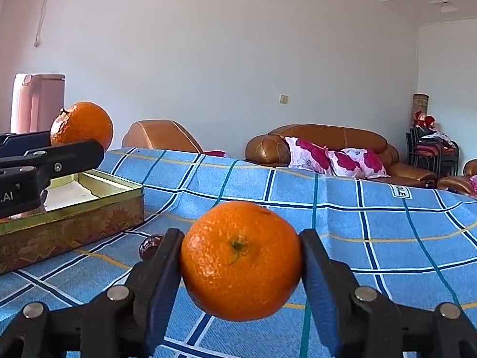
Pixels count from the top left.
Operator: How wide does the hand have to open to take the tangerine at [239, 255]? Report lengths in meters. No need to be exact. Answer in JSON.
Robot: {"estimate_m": 0.04}
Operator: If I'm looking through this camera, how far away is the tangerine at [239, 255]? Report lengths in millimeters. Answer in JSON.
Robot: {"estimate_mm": 94}
